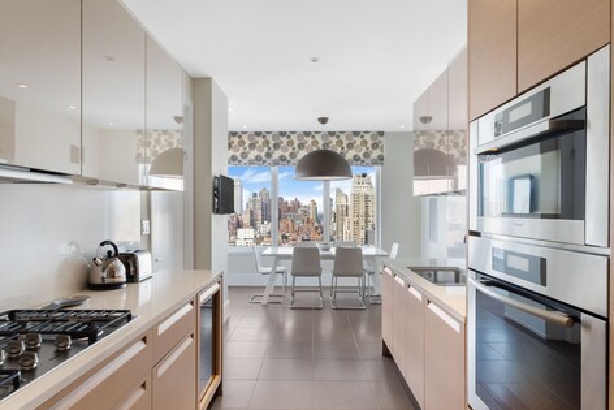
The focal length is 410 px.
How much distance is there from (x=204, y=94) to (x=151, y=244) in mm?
1925

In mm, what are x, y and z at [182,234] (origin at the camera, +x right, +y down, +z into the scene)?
(-1279, 313, 4190)

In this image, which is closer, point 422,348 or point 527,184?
point 527,184

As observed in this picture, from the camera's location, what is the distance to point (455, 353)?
5.67 feet

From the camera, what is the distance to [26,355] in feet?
3.59

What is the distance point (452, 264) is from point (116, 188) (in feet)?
8.23

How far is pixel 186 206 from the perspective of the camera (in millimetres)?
4354

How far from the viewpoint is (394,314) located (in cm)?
315

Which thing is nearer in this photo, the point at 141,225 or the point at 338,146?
the point at 141,225

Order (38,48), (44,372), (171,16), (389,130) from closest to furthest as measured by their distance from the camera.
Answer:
(44,372) → (38,48) → (171,16) → (389,130)

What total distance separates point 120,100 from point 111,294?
1001 millimetres

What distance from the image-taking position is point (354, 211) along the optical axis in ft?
24.3

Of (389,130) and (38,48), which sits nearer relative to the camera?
(38,48)

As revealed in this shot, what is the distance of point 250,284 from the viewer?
726cm

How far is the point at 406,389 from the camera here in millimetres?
2909

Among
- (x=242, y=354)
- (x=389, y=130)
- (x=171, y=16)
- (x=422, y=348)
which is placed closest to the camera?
(x=422, y=348)

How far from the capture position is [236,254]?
23.7ft

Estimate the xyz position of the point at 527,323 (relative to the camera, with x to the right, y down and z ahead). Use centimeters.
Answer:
(64, 35, 117)

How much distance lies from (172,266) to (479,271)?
9.82ft

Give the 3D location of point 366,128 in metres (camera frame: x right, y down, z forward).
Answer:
(1.02, -1.32, 7.02)

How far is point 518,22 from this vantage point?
1.29 m

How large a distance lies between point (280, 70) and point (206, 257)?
211 cm

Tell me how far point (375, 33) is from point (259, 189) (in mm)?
4570
